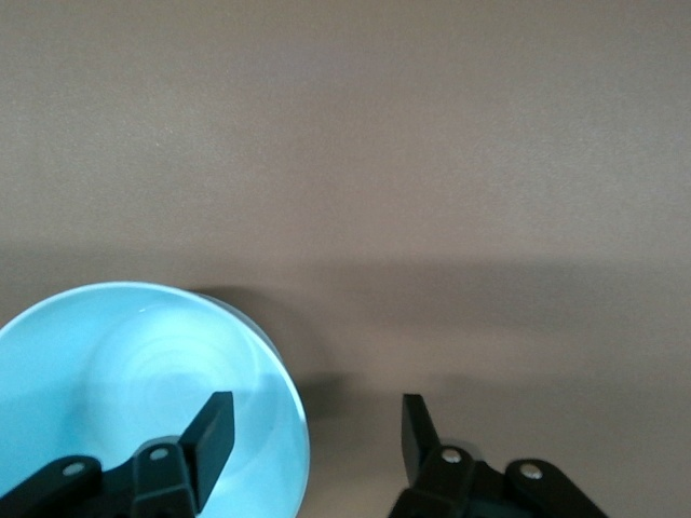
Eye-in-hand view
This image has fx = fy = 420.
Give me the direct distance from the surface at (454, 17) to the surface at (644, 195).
11.4 cm

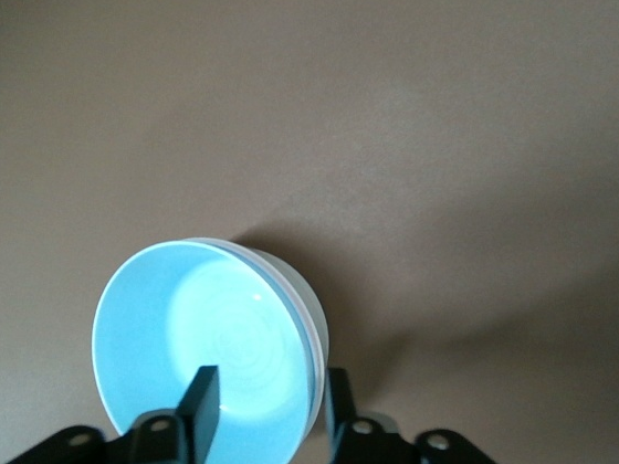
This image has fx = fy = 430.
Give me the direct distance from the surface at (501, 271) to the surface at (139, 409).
18.9 cm

